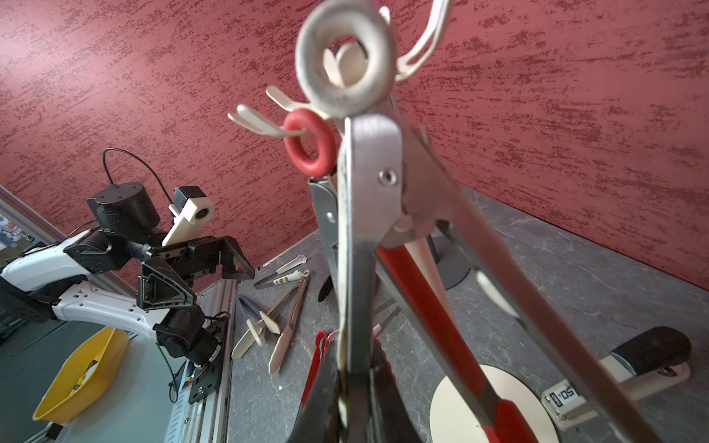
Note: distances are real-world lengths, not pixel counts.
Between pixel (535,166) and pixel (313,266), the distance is 55.5 cm.
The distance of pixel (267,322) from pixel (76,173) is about 62.4 cm.
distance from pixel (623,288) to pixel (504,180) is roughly 26.5 cm
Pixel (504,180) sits 55.0 cm from the camera.
